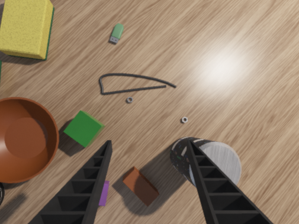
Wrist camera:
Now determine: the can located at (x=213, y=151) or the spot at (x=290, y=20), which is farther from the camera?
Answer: the spot at (x=290, y=20)
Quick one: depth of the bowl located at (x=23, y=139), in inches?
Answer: 12.6 in
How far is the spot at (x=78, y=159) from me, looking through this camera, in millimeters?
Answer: 331 mm
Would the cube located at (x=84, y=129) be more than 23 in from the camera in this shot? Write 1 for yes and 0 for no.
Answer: 0
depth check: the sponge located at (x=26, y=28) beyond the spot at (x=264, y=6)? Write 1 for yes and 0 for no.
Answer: 0
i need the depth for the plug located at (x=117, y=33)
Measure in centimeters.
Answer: 34.6 cm
